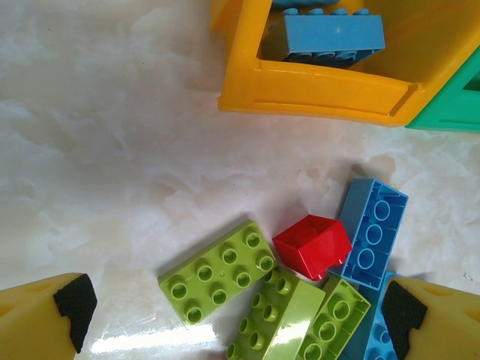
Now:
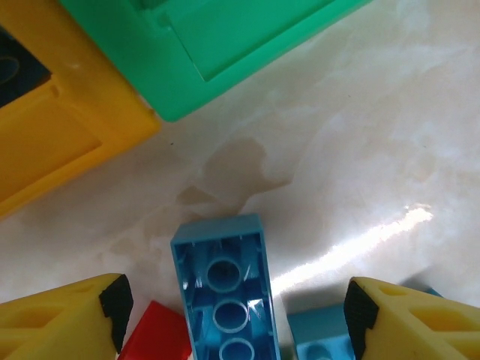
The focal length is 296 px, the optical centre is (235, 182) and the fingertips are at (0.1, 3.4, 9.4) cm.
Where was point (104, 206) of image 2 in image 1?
[317, 146]
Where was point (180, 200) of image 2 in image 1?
[352, 167]
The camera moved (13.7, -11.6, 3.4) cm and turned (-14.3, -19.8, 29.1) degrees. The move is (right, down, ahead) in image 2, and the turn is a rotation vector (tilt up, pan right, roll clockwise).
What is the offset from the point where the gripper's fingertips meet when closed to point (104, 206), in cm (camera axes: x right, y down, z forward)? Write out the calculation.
Same point in image 1: (317, 146)
Lens distortion: small
Corrected for the turn = (317, 146) rotated by (14.3, 19.8, -29.1) degrees = (394, -20)
Parallax in x = 394 - 104 = 290 px
Pixels from centre = 394 - 235 = 159 px
Depth = (focal length * move right - pixels from centre * move ahead) / parallax = (296 * 13.7 - 159 * 3.4) / 290 = (4055.2 - 540.6) / 290 = 3514.6 / 290 = 12.1 cm
Right of the camera = (x - centre x) * depth / focal length = (104 - 235) * 12.1 / 296 = -5.4 cm
Down from the camera = (y - centre y) * depth / focal length = (206 - 182) * 12.1 / 296 = 1.0 cm
From the fingertips = (right, down, depth) - fingertips = (-5.4, 1.0, 12.1) - (0.1, 3.4, 9.4) = (-5.5, -2.4, 2.7) cm
Would closing now pinch that exact spot? no
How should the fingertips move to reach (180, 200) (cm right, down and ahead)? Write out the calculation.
Same point in image 1: (352, 167)
Lens distortion: small
Corrected for the turn = (352, 167) rotated by (14.3, 19.8, -29.1) degrees = (454, -26)
Parallax in x = 454 - 180 = 274 px
Pixels from centre = 454 - 235 = 219 px
Depth = (focal length * move right - pixels from centre * move ahead) / parallax = (296 * 13.7 - 219 * 3.4) / 274 = (4055.2 - 744.6) / 274 = 3310.6 / 274 = 12.1 cm
Right of the camera = (x - centre x) * depth / focal length = (180 - 235) * 12.1 / 296 = -2.2 cm
Down from the camera = (y - centre y) * depth / focal length = (200 - 182) * 12.1 / 296 = 0.7 cm
From the fingertips = (right, down, depth) - fingertips = (-2.2, 0.7, 12.1) - (0.1, 3.4, 9.4) = (-2.3, -2.7, 2.7) cm
Would closing now pinch that exact spot? no
